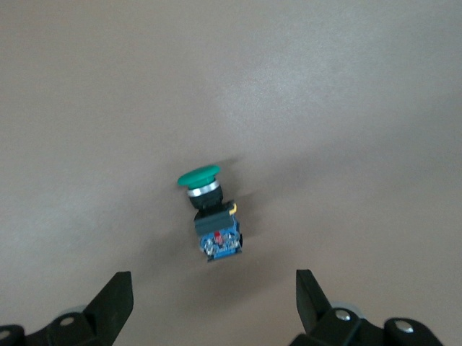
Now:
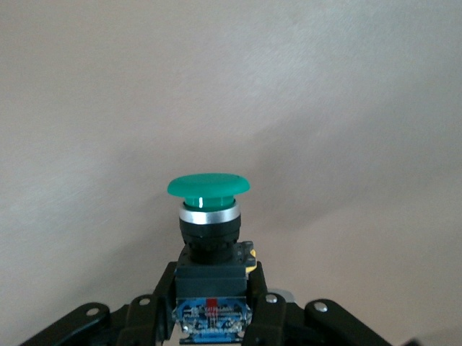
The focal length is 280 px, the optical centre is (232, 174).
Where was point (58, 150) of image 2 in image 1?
[39, 187]
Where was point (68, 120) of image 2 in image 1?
[47, 166]
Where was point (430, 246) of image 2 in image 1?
[338, 277]
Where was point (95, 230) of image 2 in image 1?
[65, 250]
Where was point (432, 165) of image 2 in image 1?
[335, 209]
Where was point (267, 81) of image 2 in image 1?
[196, 139]
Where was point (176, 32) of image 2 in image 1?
[127, 103]
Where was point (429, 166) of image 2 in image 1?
[332, 210]
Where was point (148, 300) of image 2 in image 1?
on the gripper
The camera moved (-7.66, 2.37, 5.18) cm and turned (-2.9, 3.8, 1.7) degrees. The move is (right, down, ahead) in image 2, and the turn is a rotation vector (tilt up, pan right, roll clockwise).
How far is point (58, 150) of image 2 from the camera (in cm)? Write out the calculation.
Match in image 1: (39, 187)
Lens distortion: small
Without the rotation = (39, 187) rotated by (2.9, -3.8, -1.7) degrees = (11, 179)
Shift in x = 11 − 58 = -47 px
Pixels from centre = 11 − 232 = -221 px
Depth = (focal length × move right − pixels from centre × move ahead) ÷ shift = (280 × (-7.66) − (-221) × 5.18) ÷ (-47) = (-2144.8 − (-1144.78)) ÷ (-47) = -1000.02 ÷ (-47) = 21.3 cm
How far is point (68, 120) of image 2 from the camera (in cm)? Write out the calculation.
Match in image 1: (47, 166)
Lens distortion: small
Without the rotation = (47, 166) rotated by (2.9, -3.8, -1.7) degrees = (18, 157)
Shift in x = 18 − 68 = -50 px
Pixels from centre = 18 − 232 = -214 px
Depth = (focal length × move right − pixels from centre × move ahead) ÷ shift = (280 × (-7.66) − (-214) × 5.18) ÷ (-50) = (-2144.8 − (-1108.52)) ÷ (-50) = -1036.28 ÷ (-50) = 20.7 cm
